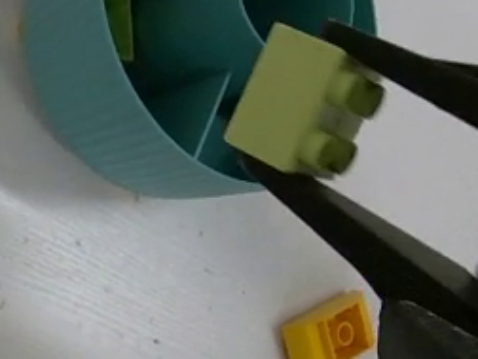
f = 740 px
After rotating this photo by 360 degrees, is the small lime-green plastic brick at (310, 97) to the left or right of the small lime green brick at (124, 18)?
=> Right.
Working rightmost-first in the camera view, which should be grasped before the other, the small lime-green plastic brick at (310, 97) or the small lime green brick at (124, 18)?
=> The small lime-green plastic brick.
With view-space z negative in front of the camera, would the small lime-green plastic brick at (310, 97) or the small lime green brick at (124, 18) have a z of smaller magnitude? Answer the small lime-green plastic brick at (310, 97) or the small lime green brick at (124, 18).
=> The small lime-green plastic brick.
